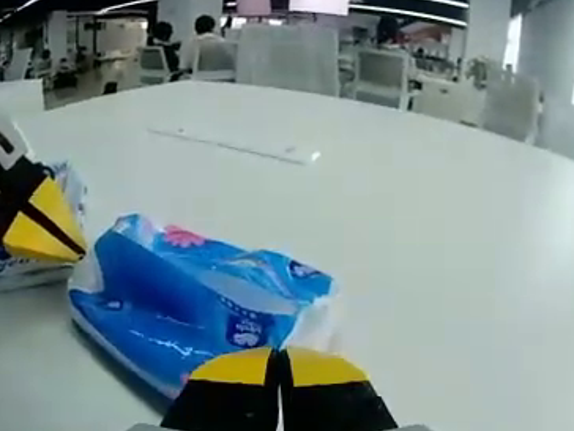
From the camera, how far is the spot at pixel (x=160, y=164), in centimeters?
40.6 cm from the camera.

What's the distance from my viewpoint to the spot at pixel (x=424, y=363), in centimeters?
Looks like 17.3 cm.

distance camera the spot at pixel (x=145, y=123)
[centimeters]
It's 57.8 cm away.

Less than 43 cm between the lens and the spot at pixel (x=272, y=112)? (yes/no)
No.

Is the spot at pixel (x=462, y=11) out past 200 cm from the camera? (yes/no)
Yes.

